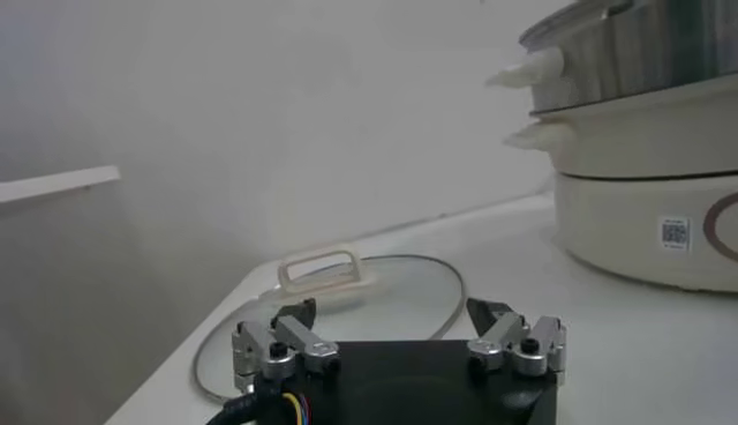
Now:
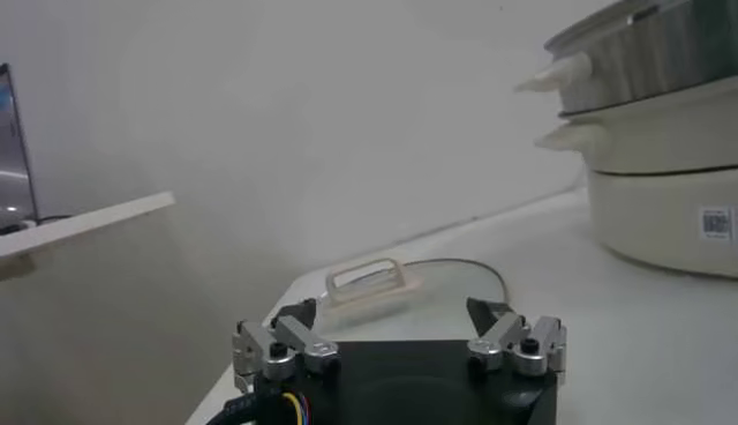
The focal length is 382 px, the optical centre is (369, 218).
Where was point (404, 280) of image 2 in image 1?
[359, 274]
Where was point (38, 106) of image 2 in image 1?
out of view
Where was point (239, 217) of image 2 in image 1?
[195, 200]
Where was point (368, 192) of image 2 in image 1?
[334, 182]
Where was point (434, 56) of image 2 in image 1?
[409, 45]
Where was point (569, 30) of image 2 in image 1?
[543, 22]
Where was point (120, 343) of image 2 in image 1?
[58, 328]
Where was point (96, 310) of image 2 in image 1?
[32, 291]
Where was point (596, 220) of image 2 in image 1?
[559, 223]
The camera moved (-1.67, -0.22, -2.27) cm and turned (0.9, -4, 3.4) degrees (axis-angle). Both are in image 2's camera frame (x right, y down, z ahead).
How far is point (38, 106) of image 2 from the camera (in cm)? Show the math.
Same point in image 1: out of view, so can't triangulate
Estimated depth ≈ 71.8 cm
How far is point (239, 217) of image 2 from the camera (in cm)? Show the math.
Same point in image 1: (195, 200)
Lens distortion: small
Without the rotation = (195, 200) rotated by (-0.9, 4, -3.4) degrees = (226, 216)
Shift in x = 226 − 239 = -13 px
Pixels from centre = 226 − 369 = -143 px
Depth = (focal length × move right − pixels from centre × move ahead) / shift = (382 × (-1.67) − (-143) × (-2.27)) / (-13) = (-637.94 − 324.61) / (-13) = -962.55 / (-13) = 74.0 cm
